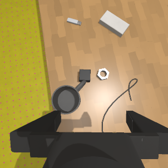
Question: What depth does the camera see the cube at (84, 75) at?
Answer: Around 39.6 cm

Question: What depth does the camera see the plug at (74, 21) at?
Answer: Around 44.5 cm

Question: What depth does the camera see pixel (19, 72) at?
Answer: Around 124.4 cm

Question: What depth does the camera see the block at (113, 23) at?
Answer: Around 43.0 cm

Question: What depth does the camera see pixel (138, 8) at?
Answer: Around 46.5 cm

